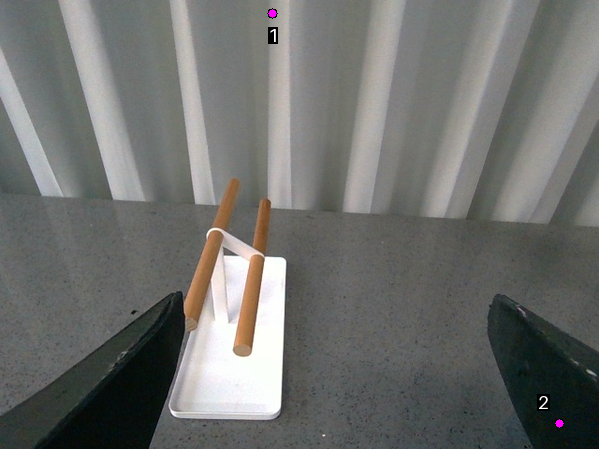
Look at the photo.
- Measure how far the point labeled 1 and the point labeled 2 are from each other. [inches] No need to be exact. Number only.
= 23
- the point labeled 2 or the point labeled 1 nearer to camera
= point labeled 2
